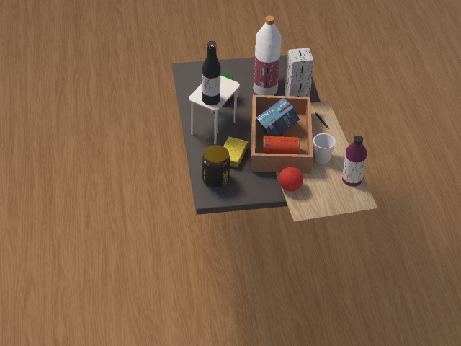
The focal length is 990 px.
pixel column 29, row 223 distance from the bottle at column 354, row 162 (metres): 1.75
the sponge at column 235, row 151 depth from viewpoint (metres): 3.28
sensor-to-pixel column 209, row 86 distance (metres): 3.18
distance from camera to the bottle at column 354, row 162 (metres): 3.15
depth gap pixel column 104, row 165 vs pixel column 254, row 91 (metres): 1.04
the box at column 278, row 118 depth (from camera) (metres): 3.31
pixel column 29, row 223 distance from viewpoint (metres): 4.32
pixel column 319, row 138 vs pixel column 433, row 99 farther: pixel column 433, row 99
